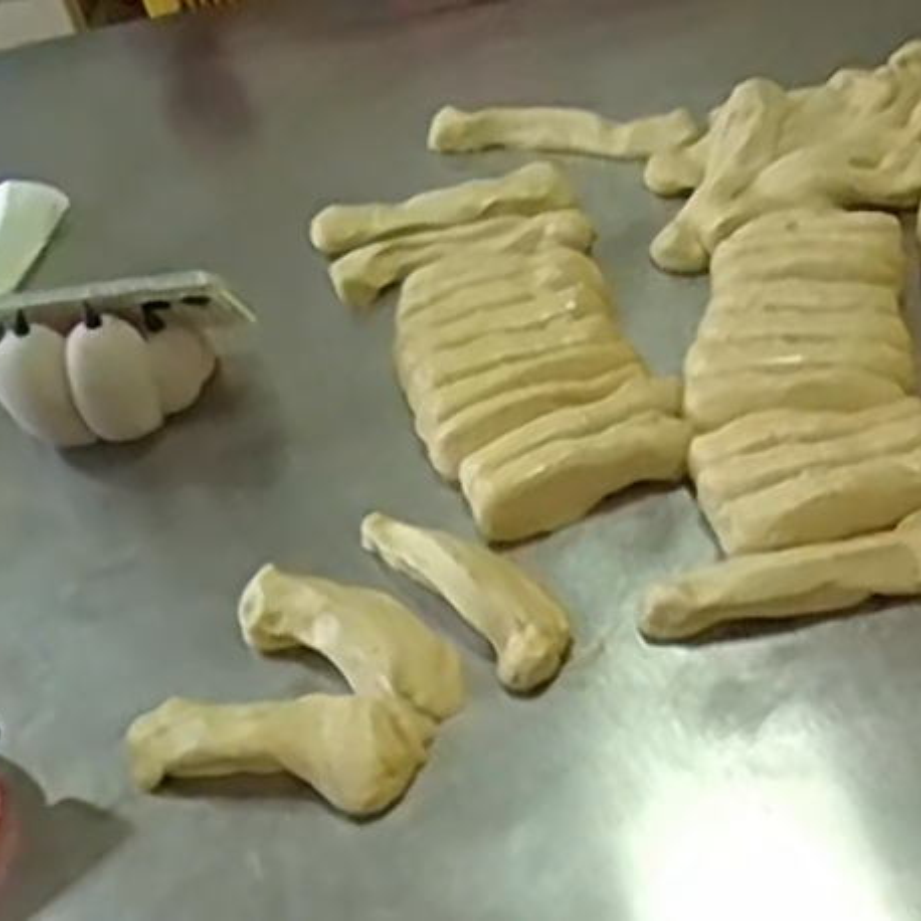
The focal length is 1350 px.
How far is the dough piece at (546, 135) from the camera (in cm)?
94.7
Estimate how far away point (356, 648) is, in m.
0.63
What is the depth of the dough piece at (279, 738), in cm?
60.4
